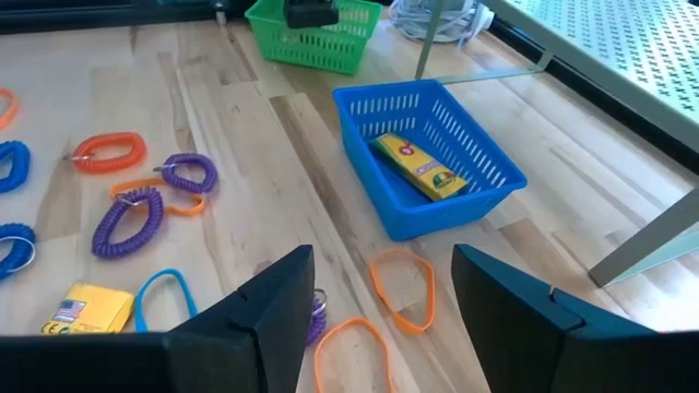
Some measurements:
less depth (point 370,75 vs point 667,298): Point 667,298.
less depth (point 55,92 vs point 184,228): Point 184,228.
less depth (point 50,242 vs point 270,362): Point 270,362.
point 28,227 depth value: 254 mm.
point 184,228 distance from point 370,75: 303 mm.
